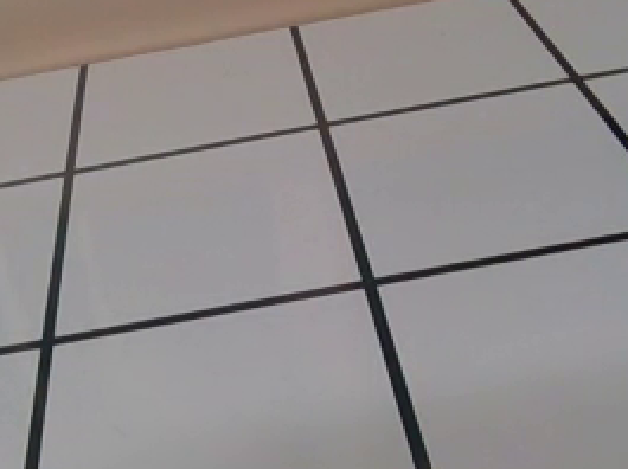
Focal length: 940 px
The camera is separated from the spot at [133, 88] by 42 centimetres.
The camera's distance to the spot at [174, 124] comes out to 38 centimetres.
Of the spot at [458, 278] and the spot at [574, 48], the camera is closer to the spot at [458, 278].
